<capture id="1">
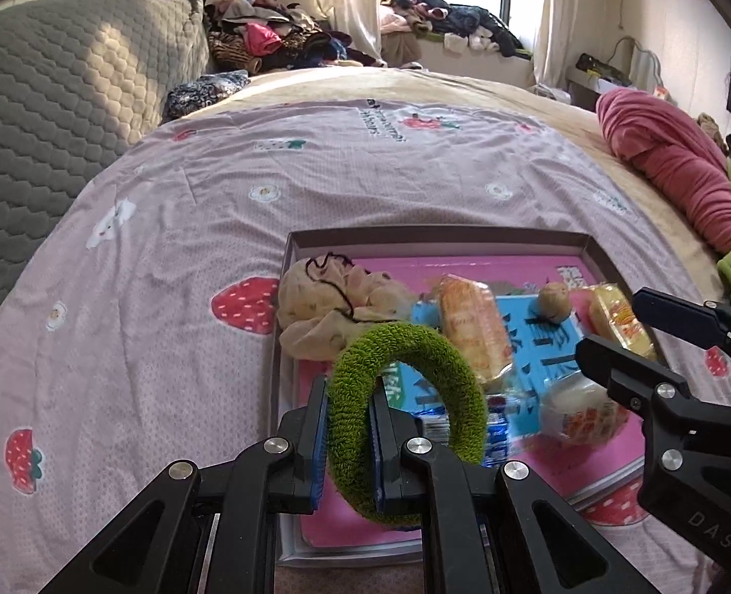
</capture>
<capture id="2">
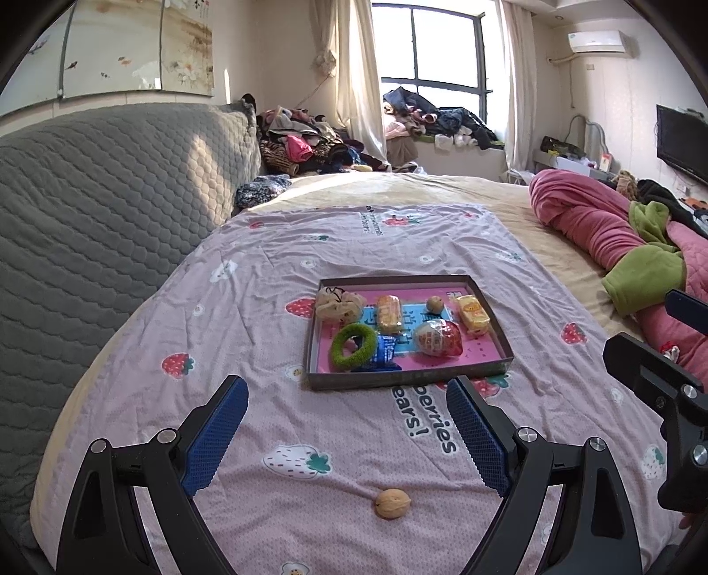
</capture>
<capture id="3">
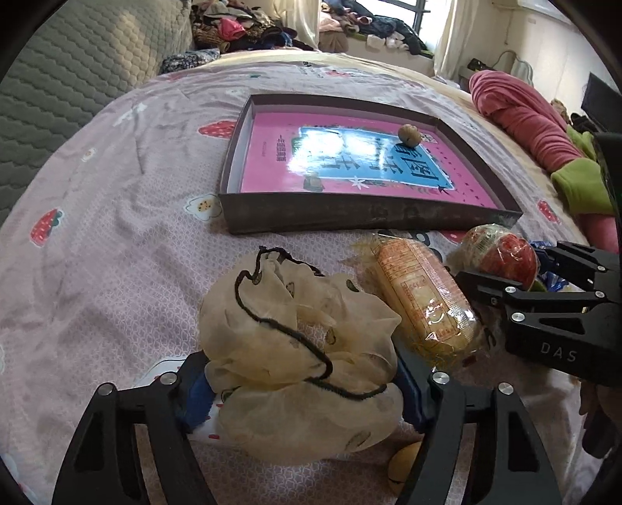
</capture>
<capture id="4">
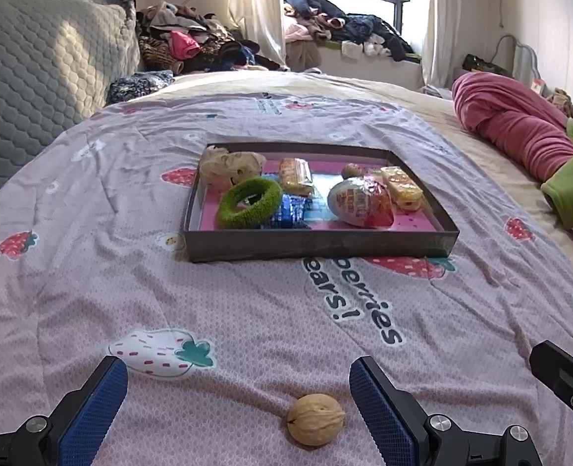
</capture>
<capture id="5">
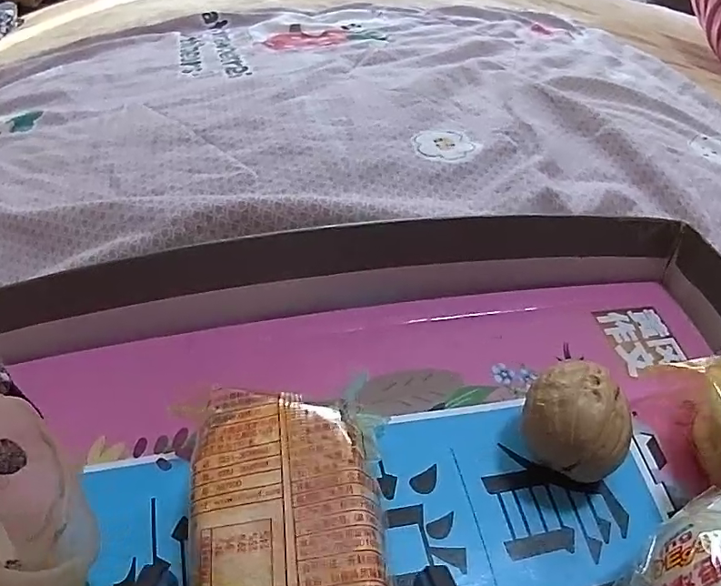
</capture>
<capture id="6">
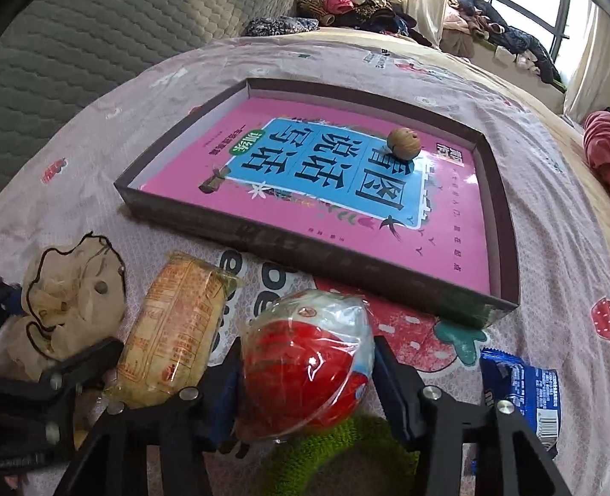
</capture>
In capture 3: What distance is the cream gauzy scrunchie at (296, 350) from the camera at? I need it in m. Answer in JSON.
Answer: {"estimate_m": 0.074}
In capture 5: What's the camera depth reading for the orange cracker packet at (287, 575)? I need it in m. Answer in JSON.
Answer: {"estimate_m": 0.096}
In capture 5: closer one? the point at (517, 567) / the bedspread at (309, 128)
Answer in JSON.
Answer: {"estimate": "point at (517, 567)"}
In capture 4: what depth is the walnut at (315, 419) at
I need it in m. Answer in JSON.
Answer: {"estimate_m": 0.153}
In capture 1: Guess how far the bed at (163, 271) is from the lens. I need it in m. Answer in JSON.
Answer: {"estimate_m": 0.248}
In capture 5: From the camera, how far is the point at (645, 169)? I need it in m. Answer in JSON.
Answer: {"estimate_m": 0.287}
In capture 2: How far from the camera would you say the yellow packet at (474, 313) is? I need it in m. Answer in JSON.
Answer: {"estimate_m": 0.432}
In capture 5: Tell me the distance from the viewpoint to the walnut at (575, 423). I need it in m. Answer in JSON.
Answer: {"estimate_m": 0.133}
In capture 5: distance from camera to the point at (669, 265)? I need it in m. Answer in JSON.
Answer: {"estimate_m": 0.211}
